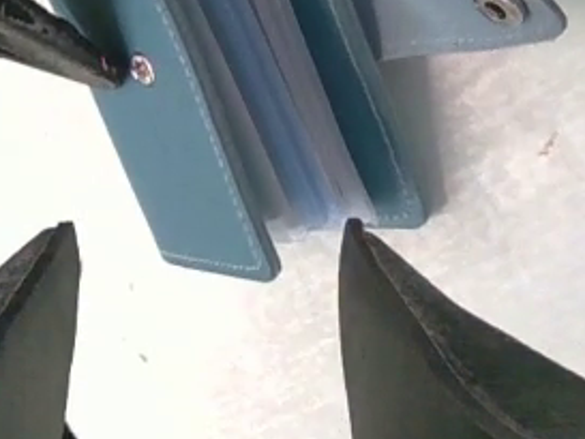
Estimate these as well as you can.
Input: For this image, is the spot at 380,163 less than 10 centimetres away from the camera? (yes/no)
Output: no
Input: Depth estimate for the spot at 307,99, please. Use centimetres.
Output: 20.1 centimetres
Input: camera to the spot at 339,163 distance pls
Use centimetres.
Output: 20.5 centimetres
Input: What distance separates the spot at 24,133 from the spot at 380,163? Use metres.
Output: 0.140 metres
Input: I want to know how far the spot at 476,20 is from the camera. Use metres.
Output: 0.172 metres
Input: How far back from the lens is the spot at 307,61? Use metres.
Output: 0.200 metres
